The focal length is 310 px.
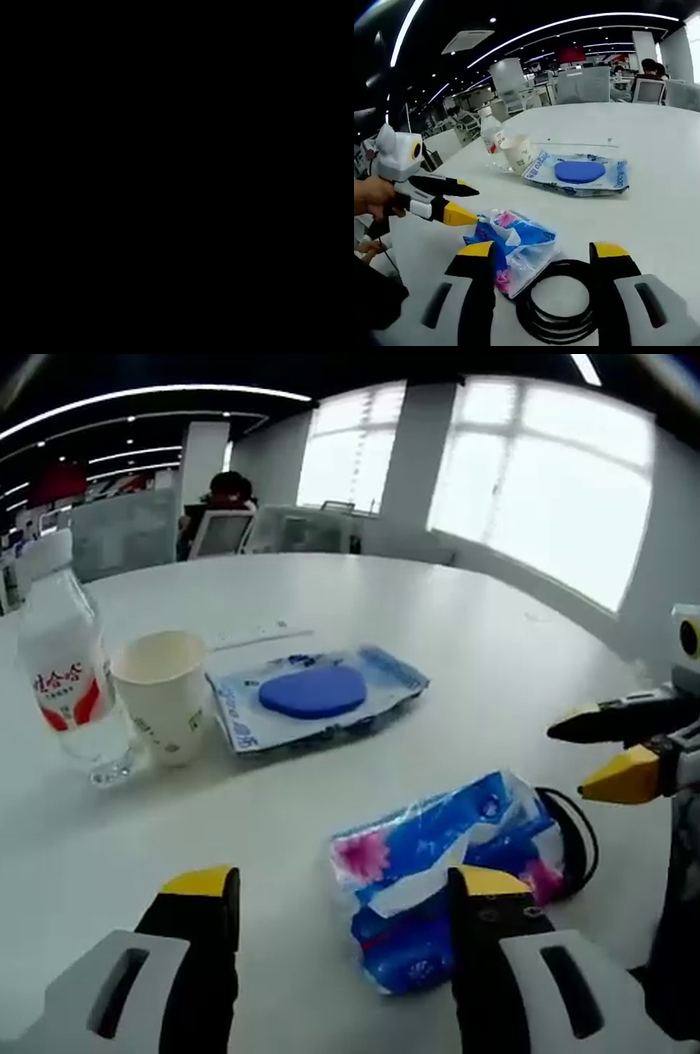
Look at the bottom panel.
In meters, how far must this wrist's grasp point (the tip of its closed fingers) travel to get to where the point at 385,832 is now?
0.044

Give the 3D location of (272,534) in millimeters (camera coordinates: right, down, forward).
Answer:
(-457, -996, 1574)

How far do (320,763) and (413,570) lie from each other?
78.8 cm

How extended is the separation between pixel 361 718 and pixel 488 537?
254.4 cm

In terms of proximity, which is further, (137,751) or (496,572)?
(496,572)

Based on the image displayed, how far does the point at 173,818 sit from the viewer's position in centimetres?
17.4

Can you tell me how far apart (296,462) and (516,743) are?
15.044ft

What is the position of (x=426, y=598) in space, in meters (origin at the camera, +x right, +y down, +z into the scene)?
(0.162, -0.228, 0.623)

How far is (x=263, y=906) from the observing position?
14.2cm

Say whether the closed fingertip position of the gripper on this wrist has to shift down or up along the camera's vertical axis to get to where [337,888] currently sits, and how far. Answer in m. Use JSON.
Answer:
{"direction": "down", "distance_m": 0.048}

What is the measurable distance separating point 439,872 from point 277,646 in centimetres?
31.1

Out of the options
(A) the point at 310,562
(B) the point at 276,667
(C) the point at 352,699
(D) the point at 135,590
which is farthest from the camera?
(A) the point at 310,562

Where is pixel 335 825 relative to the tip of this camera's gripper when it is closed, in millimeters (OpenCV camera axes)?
(-10, 21, 71)

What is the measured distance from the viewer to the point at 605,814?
8.60 inches

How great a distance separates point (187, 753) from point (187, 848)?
2.87 inches

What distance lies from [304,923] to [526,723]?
306mm

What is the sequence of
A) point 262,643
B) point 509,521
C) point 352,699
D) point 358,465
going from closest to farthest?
point 352,699
point 262,643
point 509,521
point 358,465

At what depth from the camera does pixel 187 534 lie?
168.4 cm

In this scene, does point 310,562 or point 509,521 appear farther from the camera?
point 509,521

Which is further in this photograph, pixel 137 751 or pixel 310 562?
pixel 310 562

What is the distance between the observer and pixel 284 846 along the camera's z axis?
0.175 meters

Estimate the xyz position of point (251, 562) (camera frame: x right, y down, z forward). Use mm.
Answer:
(-255, -366, 715)

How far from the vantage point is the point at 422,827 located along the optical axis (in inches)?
6.23

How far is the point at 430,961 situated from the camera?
0.101 meters

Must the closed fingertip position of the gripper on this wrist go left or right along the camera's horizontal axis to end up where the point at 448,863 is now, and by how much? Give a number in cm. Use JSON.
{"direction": "right", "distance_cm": 4.9}

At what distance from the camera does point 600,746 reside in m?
0.305

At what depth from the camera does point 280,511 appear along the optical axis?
4.805 feet
